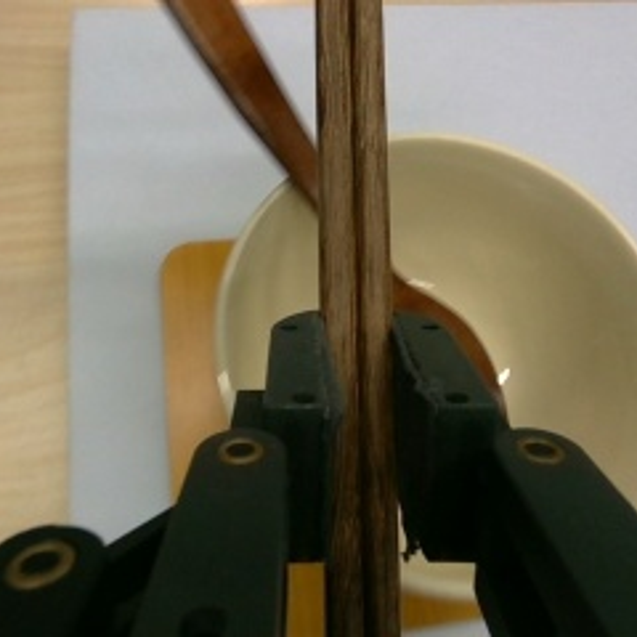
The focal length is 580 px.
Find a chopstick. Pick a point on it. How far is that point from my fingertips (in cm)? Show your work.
Where the fingertips would meet: pixel (355, 357), depth: about 11.4 cm
Chopstick: pixel (356, 298), depth: about 8.8 cm
Ahead = object depth - fingertip depth = 8.8 - 11.4 = -2.6 cm
Right of the fingertips: about -0.2 cm
Down from the fingertips: about -1.1 cm
Total distance = sqrt(ahead^2 + right^2 + down^2) = sqrt((-2.6)^2 + (-0.2)^2 + (-1.1)^2) = 2.8 cm
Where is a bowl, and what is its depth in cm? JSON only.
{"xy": [508, 245], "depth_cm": 18.6}
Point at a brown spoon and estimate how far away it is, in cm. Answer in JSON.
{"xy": [285, 134], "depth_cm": 14.5}
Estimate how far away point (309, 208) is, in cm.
16.2
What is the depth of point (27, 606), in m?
0.051
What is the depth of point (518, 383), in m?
0.195
